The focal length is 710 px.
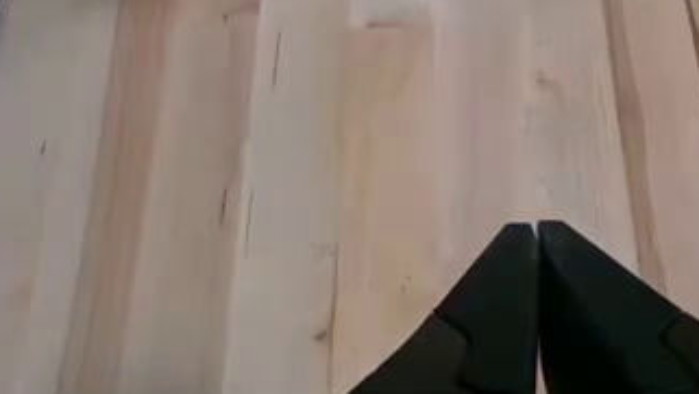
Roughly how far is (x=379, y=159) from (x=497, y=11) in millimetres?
99

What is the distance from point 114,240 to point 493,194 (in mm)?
172

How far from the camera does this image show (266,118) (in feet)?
1.16

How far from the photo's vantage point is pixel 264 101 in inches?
14.10

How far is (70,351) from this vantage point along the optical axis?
331mm

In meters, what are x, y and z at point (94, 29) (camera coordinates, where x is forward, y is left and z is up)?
(0.391, 0.130, 0.088)

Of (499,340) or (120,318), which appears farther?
(120,318)

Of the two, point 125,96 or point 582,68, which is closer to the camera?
point 582,68

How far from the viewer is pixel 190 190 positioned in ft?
1.14

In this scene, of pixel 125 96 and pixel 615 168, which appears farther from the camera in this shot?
pixel 125 96

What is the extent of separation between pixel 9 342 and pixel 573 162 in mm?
258

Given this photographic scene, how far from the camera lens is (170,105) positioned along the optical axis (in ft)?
1.20

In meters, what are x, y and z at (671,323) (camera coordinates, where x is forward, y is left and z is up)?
(0.070, -0.033, -0.013)

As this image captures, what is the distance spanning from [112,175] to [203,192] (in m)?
0.05

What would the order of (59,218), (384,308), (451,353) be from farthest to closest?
(59,218)
(384,308)
(451,353)

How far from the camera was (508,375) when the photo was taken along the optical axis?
0.206 feet

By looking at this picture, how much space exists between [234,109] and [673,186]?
21.3 centimetres

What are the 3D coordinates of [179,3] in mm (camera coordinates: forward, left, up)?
(388, 87, 102)

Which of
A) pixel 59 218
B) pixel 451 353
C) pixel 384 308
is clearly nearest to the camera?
pixel 451 353

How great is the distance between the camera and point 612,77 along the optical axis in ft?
1.08

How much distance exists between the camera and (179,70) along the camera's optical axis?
0.37m

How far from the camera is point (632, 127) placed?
0.32 m

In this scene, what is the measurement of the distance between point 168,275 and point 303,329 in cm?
6.7
